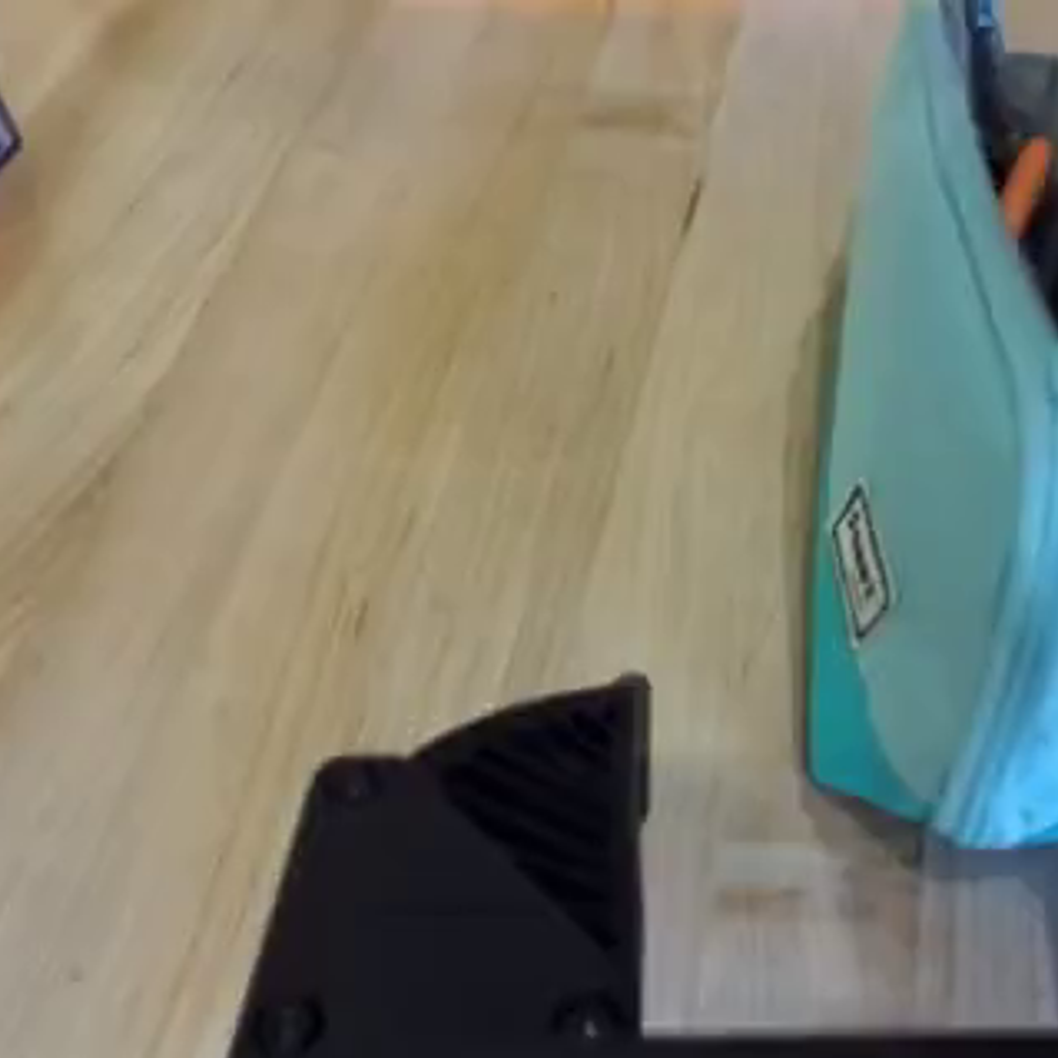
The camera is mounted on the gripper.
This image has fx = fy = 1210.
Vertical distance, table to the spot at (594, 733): 15.2 centimeters
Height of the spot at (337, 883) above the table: 17.0 centimeters
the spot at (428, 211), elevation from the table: 0.0 centimeters
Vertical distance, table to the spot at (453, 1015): 17.8 centimeters
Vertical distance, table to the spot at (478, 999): 17.7 centimeters
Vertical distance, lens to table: 26.5 centimeters
